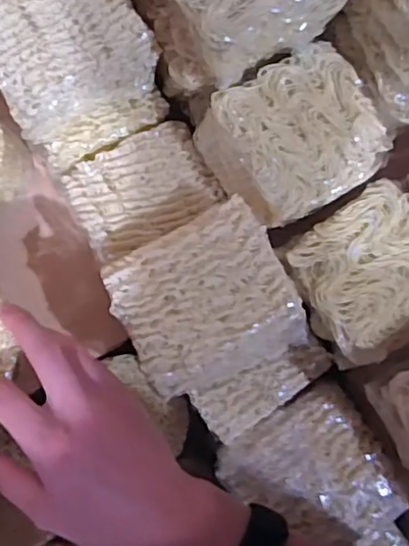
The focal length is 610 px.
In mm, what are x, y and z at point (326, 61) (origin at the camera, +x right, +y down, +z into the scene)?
(96, -169, 475)

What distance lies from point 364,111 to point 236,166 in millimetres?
111

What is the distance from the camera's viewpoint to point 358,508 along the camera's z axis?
52.3 cm

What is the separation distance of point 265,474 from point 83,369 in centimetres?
19.7

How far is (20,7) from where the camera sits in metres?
0.451

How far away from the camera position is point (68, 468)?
38.2cm

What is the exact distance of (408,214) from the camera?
0.501m

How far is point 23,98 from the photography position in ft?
1.461

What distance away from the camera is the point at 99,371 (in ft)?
1.414

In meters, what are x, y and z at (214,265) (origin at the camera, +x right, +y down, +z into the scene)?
(0.006, -0.008, 0.457)

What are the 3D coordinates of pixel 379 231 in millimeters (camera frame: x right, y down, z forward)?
(138, -36, 499)

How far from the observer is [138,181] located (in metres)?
0.520

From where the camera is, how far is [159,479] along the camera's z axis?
40.8cm

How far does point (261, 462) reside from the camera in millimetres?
532

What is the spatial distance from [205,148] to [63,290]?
19.3 centimetres

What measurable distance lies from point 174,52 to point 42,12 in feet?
0.360
